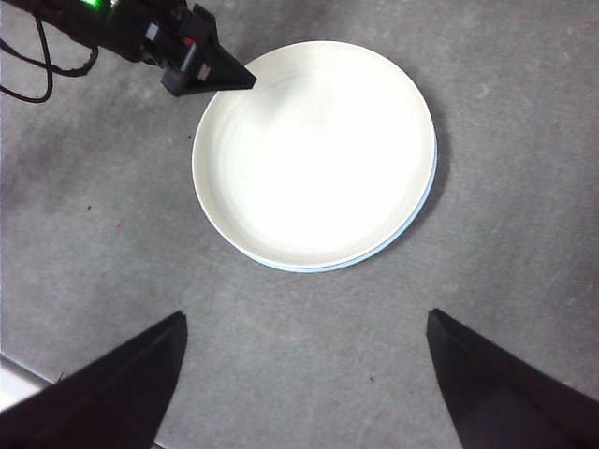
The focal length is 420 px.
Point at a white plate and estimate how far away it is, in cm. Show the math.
Location: (314, 151)
Opposite edges: (228, 239), (405, 73)
Size in the image = sqrt((405 - 228)^2 + (239 - 73)^2) = 243 px
Physical size: about 20.4 cm
Depth = focal length * physical size / size in the image = 420 * 20.4 / 243 = 35.3 cm
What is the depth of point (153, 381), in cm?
10.0
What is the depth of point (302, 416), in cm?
31.3
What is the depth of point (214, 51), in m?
0.336
